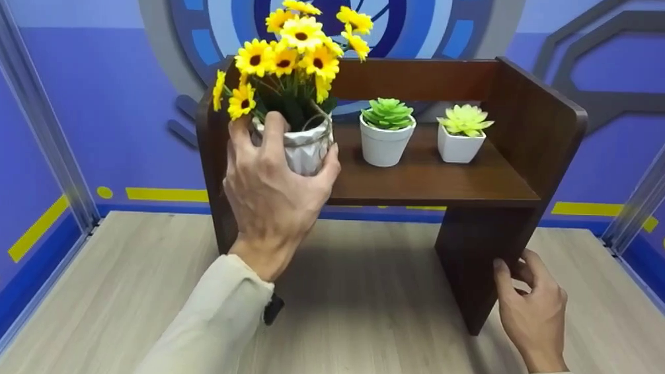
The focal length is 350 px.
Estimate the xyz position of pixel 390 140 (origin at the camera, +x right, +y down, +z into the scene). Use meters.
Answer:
(0.071, -0.057, 0.437)

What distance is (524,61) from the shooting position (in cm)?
61.7

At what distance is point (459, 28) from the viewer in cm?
58.0

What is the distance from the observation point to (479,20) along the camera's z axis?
1.879ft

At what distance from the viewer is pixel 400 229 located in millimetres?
808

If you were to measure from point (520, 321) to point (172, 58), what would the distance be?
25.80 inches

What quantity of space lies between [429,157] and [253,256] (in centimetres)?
29.6

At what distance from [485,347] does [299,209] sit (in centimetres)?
45.8

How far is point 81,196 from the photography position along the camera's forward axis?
741 millimetres

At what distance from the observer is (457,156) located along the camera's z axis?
1.586 ft

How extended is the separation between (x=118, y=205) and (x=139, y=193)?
62 millimetres

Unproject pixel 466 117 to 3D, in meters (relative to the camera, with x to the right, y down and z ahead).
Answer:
(0.173, -0.090, 0.466)

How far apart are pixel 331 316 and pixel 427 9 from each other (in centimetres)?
53.2

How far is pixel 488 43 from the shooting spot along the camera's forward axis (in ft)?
1.959

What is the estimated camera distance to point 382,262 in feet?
2.396

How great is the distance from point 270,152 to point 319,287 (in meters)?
0.425

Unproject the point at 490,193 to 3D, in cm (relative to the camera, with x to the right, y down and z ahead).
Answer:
(19.6, 0.7, 45.7)

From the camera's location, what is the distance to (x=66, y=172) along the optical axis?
0.698m
